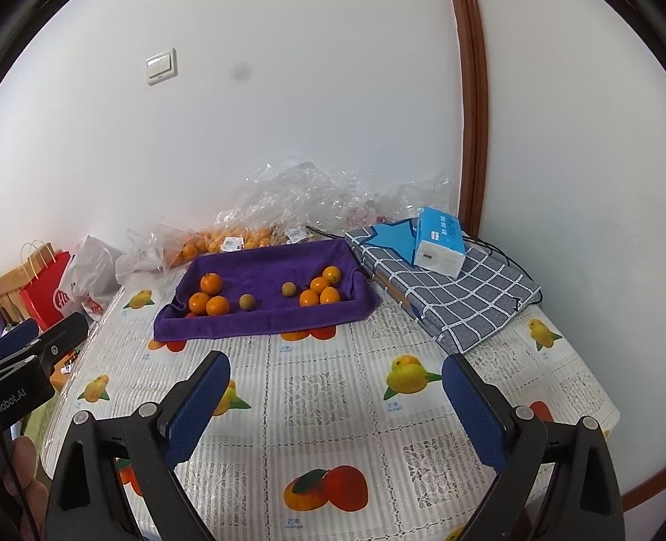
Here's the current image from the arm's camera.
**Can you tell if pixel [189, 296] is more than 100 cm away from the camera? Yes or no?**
No.

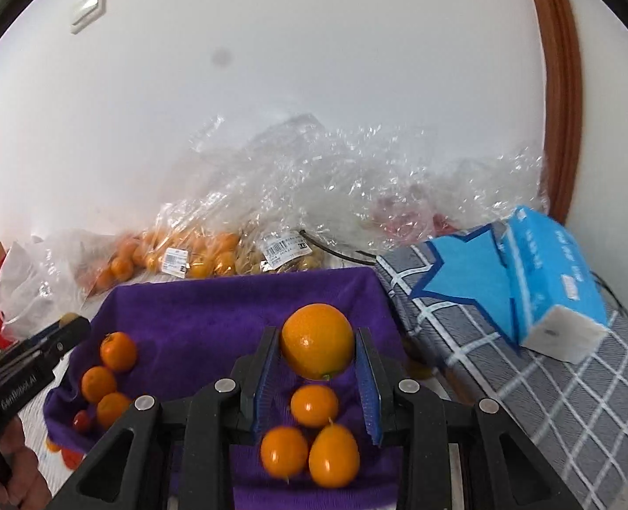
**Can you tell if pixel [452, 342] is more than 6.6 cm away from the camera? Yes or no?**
Yes.

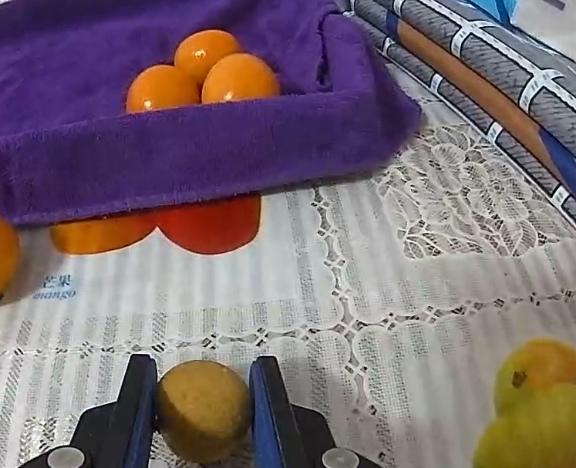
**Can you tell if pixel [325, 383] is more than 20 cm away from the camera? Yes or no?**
No.

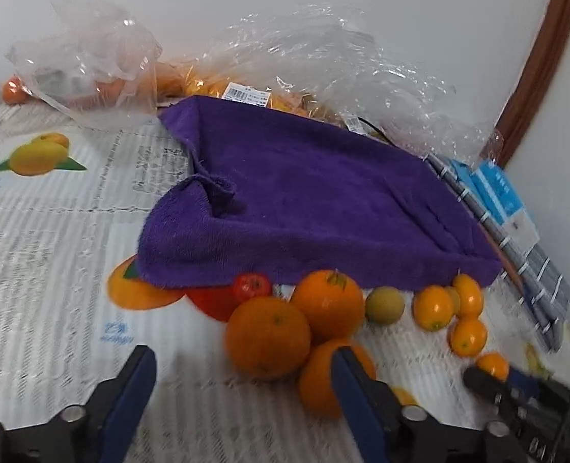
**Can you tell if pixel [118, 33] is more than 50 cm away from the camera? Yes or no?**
No.

